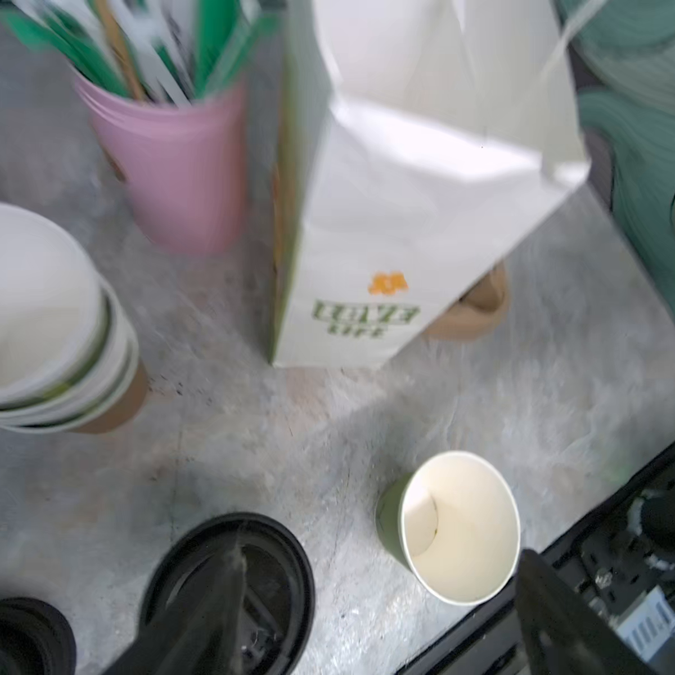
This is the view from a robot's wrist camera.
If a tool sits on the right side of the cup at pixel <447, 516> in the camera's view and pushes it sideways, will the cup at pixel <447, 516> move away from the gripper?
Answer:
no
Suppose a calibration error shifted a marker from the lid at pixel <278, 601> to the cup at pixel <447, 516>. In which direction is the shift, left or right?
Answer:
right
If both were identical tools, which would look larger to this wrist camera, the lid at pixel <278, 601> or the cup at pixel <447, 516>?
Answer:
the lid
